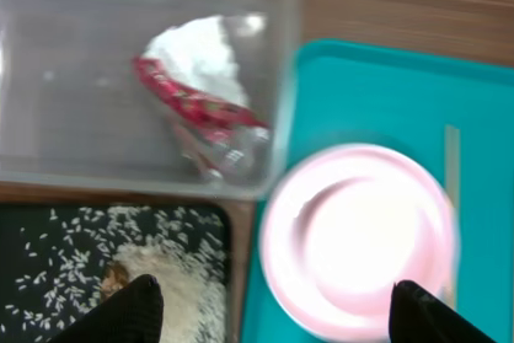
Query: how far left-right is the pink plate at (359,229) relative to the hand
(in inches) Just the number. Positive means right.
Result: 3.1
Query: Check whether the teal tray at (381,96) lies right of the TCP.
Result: yes
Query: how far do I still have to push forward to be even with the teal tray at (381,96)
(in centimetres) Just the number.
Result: 31.4
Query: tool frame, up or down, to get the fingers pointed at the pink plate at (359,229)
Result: down
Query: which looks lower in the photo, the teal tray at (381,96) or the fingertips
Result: the fingertips
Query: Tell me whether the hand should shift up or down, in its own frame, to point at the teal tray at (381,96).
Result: down
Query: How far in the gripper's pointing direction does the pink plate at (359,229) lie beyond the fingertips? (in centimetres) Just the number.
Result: 24.3
